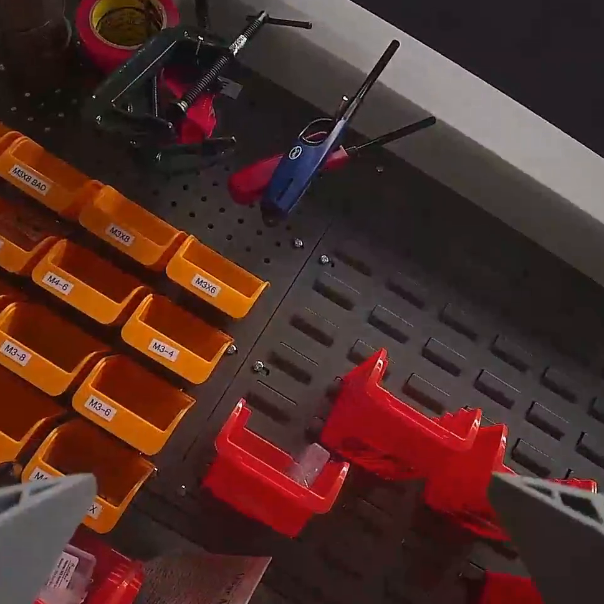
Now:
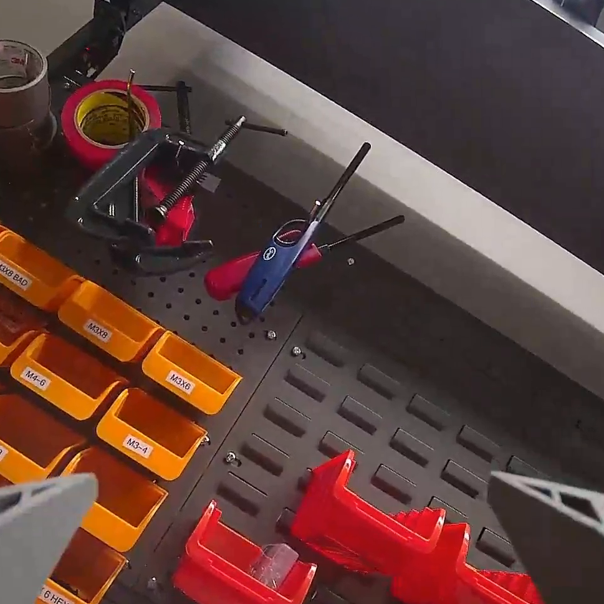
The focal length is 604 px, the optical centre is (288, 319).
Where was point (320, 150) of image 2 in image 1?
[344, 59]
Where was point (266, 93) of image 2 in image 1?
[287, 1]
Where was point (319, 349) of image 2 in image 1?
[347, 258]
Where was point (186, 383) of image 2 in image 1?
[211, 286]
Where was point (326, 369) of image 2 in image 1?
[355, 277]
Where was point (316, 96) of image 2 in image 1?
[339, 5]
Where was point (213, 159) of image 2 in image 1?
[235, 54]
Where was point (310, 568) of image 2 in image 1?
[342, 468]
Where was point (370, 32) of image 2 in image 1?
out of view
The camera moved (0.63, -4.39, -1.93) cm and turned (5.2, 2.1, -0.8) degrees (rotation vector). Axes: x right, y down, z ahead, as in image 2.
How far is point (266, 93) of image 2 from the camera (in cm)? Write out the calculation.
In image 1: (287, 1)
Lens distortion: too large to triangulate
Depth ≈ 103.3 cm
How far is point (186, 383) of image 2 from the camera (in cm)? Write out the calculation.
In image 1: (211, 286)
Lens distortion: small
With the camera's turn undone = (211, 286) rotated by (-5.2, -2.1, 0.8) degrees = (189, 340)
Parallax in y = 340 - 383 = -43 px
Pixels from centre = 340 - 319 = 21 px
Depth = (focal length × move down - pixels from centre × move ahead) / parallax = (604 × (-4.39) - 21 × (-1.93)) / (-43) = (-2651.56 - (-40.53)) / (-43) = -2611.03 / (-43) = 60.7 cm
